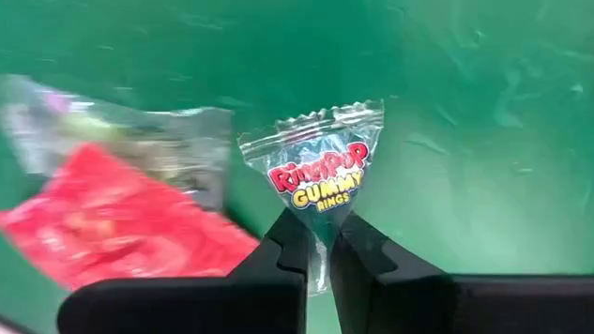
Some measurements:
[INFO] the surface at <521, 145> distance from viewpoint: 95 mm.
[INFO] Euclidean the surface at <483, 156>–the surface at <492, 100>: 19 mm.
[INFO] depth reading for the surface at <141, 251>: 110 mm.
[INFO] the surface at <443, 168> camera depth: 102 mm.
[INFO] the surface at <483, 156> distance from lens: 98 mm.
